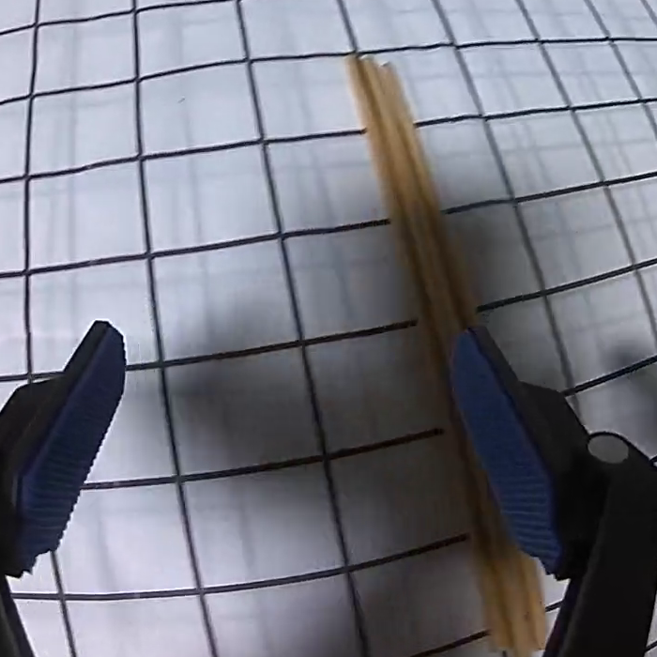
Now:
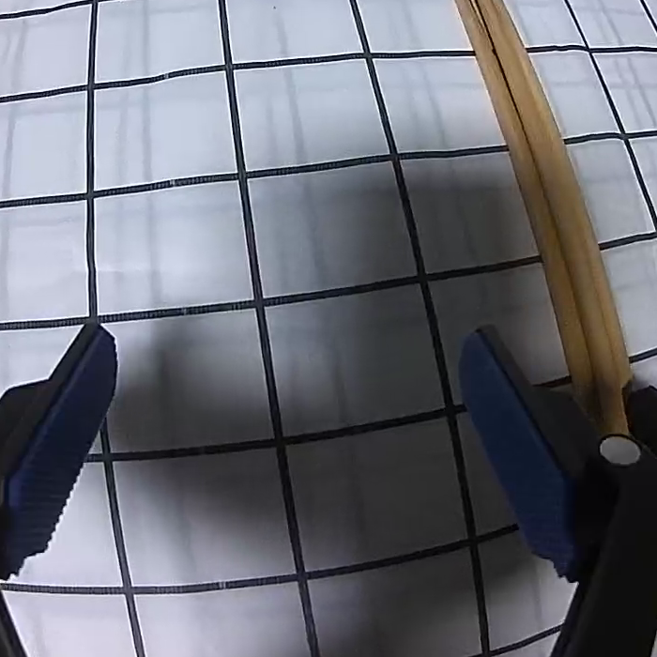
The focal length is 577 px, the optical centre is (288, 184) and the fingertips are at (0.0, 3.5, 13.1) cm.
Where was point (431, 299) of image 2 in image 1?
[309, 362]
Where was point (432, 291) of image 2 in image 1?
[309, 355]
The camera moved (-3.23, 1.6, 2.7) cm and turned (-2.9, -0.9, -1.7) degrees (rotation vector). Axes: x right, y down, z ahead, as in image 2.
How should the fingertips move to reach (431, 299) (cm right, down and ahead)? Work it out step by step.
Same point in image 1: (309, 362)
Lens distortion: small
With the camera's turn undone = (309, 362) rotated by (2.9, 0.9, 1.7) degrees = (313, 331)
Parallax in x = 313 − 431 = -118 px
Pixels from centre = 313 − 288 = 25 px
Depth = (focal length × move right − pixels from centre × move ahead) ÷ parallax = (577 × (-3.23) − 25 × 2.7) ÷ (-118) = (-1863.71 − 67.5) ÷ (-118) = -1931.21 ÷ (-118) = 16.4 cm
Right of the camera ≈ 4.2 cm
Down from the camera ≈ 3.4 cm
From the fingertips = (right, down, depth) − fingertips = (4.2, 3.4, 16.4) − (0.0, 3.5, 13.1) = (4.2, -0.1, 3.3) cm
Would the fingertips close on that exact spot? no
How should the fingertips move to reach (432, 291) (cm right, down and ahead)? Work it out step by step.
Same point in image 1: (309, 355)
Lens distortion: small
With the camera's turn undone = (309, 355) rotated by (2.9, 0.9, 1.7) degrees = (313, 324)
Parallax in x = 313 − 432 = -119 px
Pixels from centre = 313 − 288 = 25 px
Depth = (focal length × move right − pixels from centre × move ahead) ÷ parallax = (577 × (-3.23) − 25 × 2.7) ÷ (-119) = (-1863.71 − 67.5) ÷ (-119) = -1931.21 ÷ (-119) = 16.2 cm
Right of the camera ≈ 4.2 cm
Down from the camera ≈ 3.1 cm
From the fingertips = (right, down, depth) − fingertips = (4.2, 3.1, 16.2) − (0.0, 3.5, 13.1) = (4.2, -0.4, 3.1) cm
Would the fingertips close on that exact spot? no
